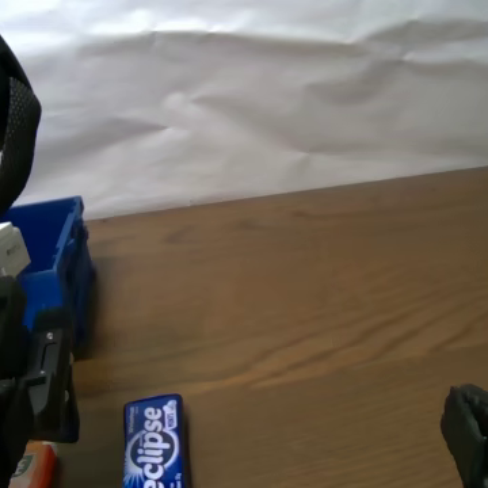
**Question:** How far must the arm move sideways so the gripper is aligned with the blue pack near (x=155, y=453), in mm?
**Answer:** 53 millimeters left.

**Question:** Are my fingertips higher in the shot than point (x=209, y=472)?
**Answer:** Yes.

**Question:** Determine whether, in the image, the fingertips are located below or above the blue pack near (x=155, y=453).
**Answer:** Above.

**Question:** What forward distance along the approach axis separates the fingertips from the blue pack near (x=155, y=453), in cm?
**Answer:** 9.8 centimeters.

